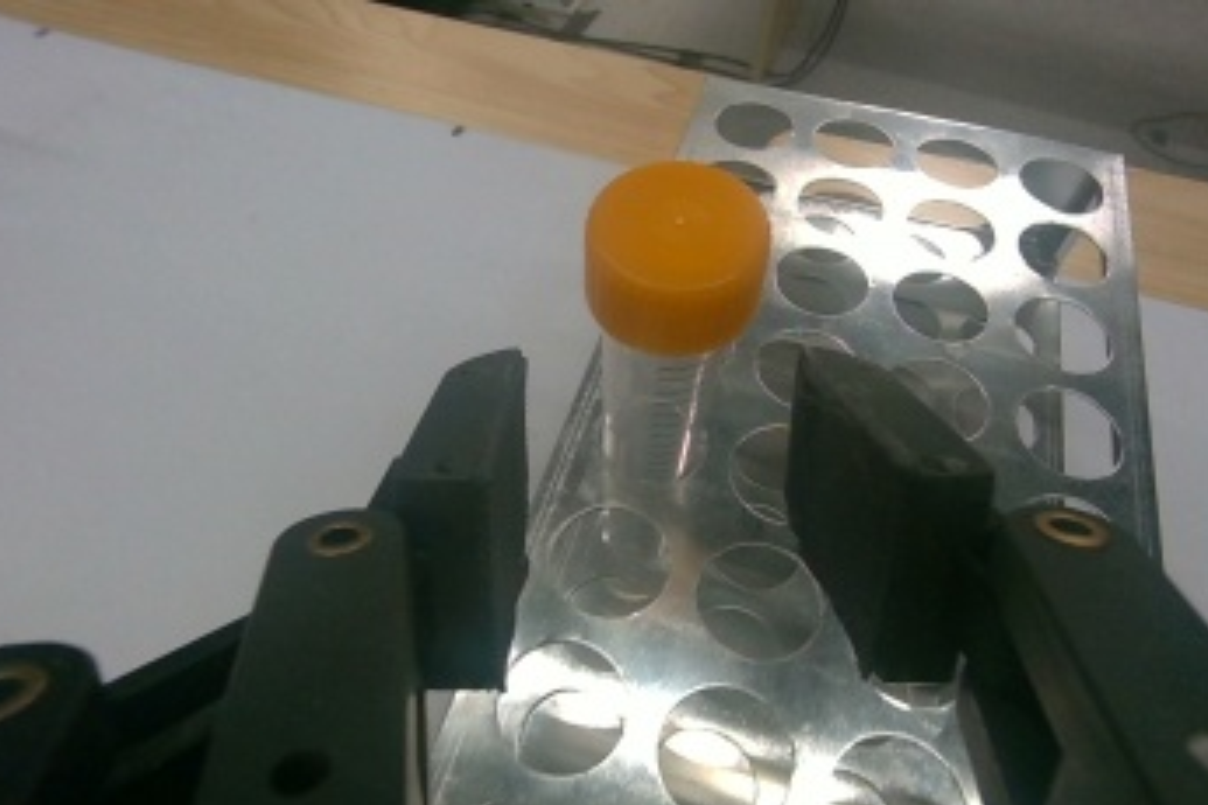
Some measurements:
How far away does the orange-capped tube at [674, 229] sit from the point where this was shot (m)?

0.084 m

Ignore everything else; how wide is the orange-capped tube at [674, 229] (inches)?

0.7 in

